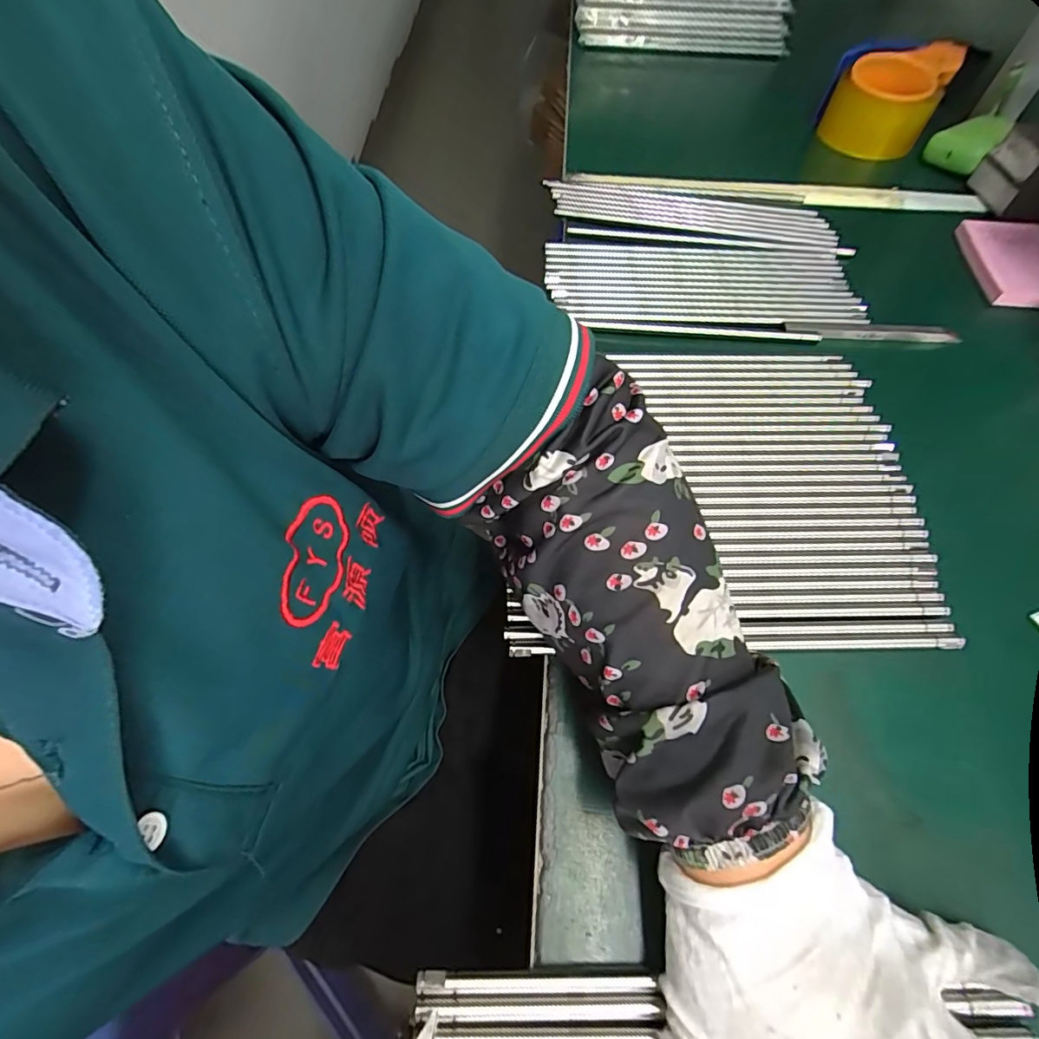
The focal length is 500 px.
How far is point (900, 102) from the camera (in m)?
0.489
